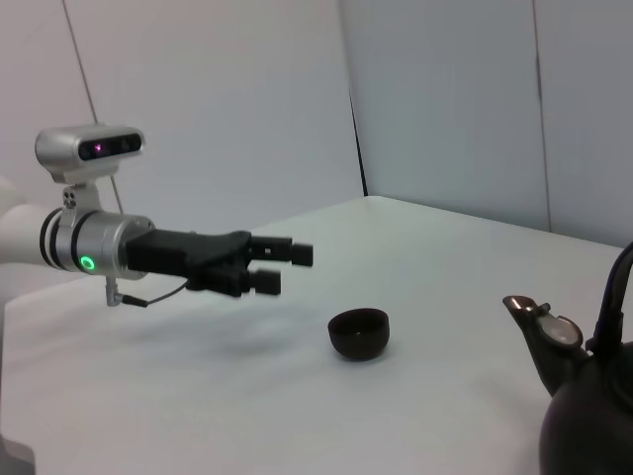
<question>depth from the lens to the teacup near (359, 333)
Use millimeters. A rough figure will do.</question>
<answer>about 481 mm</answer>
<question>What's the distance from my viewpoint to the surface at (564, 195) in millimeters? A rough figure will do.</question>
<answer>about 697 mm</answer>
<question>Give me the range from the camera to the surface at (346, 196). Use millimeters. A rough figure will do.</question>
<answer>about 1043 mm</answer>
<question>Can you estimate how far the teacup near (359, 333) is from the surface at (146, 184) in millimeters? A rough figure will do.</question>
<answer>about 514 mm</answer>
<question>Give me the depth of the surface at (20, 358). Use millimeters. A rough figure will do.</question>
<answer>about 611 mm</answer>
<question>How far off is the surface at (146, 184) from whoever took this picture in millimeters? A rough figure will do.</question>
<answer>about 878 mm</answer>
